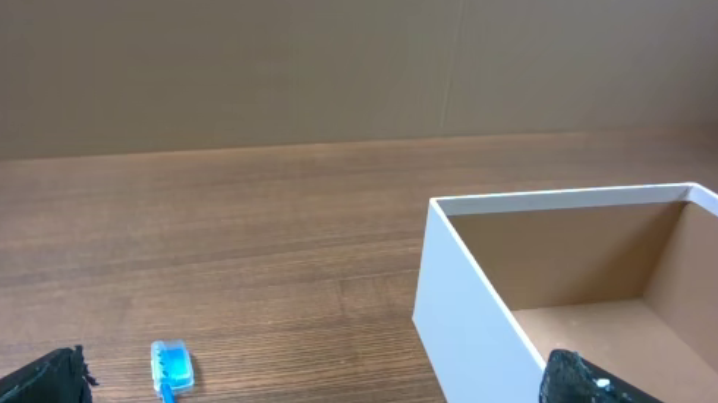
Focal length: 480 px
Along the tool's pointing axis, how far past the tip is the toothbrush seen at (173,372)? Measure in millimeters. 144 millimeters.
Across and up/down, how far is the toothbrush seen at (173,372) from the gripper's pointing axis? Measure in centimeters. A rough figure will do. Left 9 centimeters; down 15 centimeters.
